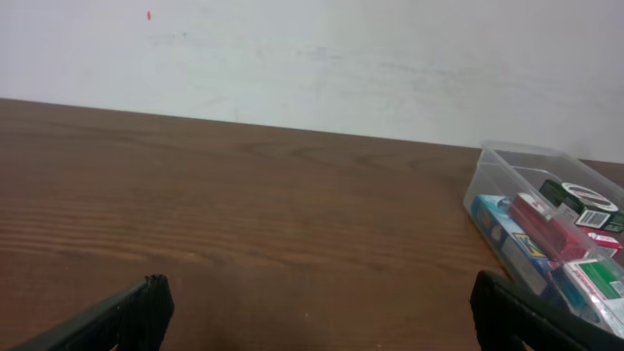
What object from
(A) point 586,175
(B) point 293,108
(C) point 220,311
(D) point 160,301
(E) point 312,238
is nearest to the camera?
(D) point 160,301

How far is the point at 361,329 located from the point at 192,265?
16.7cm

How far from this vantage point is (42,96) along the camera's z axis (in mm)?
555

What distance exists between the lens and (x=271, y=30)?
521mm

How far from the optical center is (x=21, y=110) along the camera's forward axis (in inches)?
20.67

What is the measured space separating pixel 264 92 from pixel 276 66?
50mm

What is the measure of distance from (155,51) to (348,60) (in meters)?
0.328

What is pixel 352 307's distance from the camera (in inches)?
11.42

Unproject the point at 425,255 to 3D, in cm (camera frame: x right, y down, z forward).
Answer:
(12.8, 9.2, 36.4)

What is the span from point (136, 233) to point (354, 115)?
42.3 cm

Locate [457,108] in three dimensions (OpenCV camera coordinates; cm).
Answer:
(28.0, -13.1, 61.6)

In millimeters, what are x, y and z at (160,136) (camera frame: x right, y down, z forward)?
(-252, -66, 516)

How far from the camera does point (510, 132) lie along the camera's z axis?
0.650 meters

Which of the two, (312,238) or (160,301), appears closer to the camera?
(160,301)

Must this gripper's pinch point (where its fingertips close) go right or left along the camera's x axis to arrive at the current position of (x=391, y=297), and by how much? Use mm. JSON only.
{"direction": "right", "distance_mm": 76}

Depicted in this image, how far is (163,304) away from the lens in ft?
0.302

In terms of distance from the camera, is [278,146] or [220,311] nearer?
[220,311]

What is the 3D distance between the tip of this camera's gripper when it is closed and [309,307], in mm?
206

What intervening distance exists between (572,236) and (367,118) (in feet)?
1.309

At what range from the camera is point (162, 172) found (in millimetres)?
431

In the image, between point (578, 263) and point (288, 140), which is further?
point (288, 140)

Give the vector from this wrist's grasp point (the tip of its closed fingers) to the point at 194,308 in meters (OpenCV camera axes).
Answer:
(-0.100, 0.078, 0.170)

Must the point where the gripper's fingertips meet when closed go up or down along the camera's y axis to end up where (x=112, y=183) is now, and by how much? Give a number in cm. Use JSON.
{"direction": "up", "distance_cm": 2.4}

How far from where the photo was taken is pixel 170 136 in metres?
0.521

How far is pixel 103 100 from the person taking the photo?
0.565 metres

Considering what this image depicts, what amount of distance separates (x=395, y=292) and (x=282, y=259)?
118 mm

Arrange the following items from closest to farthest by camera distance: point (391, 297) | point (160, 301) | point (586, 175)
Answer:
point (160, 301), point (391, 297), point (586, 175)
